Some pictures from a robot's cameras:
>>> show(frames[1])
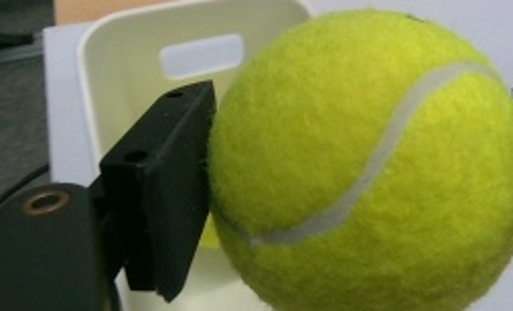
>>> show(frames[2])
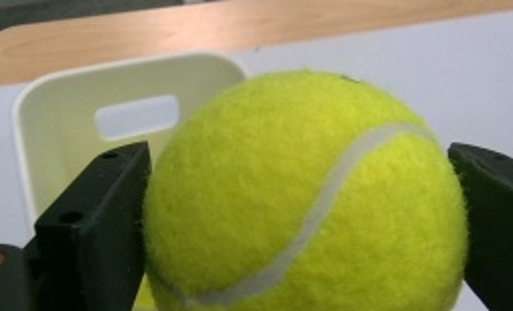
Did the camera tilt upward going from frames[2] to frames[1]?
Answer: no
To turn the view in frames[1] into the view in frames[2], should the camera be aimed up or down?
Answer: up
